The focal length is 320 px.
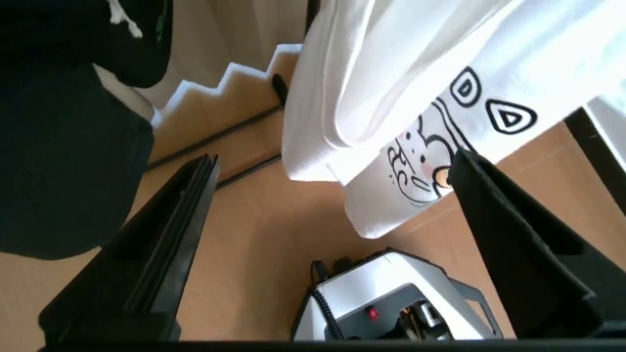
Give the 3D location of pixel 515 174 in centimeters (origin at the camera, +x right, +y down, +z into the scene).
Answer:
(77.4, -0.4, 118.9)

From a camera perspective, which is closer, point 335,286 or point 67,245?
point 67,245

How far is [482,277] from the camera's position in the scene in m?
1.112

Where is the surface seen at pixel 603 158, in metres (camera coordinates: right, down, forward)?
(1.068, -0.060, 1.146)

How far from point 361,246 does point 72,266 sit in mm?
990

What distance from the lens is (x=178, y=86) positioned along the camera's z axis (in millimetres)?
1188

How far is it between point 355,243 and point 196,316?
0.592m

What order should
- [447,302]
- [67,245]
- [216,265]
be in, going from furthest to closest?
[216,265]
[447,302]
[67,245]

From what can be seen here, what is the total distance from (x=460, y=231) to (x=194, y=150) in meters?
1.008

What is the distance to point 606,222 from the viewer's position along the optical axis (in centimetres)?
115.0

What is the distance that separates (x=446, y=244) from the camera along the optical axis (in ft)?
3.708

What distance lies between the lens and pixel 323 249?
3.675 feet

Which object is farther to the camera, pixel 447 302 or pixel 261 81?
pixel 261 81

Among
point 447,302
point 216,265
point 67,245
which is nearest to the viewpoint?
point 67,245

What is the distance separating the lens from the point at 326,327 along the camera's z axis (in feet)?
2.619

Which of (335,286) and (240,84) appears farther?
(240,84)

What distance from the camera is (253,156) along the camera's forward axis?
1158 millimetres

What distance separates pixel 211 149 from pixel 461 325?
0.954m

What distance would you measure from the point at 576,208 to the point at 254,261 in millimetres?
1189

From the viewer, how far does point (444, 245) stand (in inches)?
44.45

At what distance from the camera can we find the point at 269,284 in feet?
3.574

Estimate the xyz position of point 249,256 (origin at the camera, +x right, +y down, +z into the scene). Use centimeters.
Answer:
(-21.1, 28.3, 110.8)

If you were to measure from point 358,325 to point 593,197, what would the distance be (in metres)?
1.040
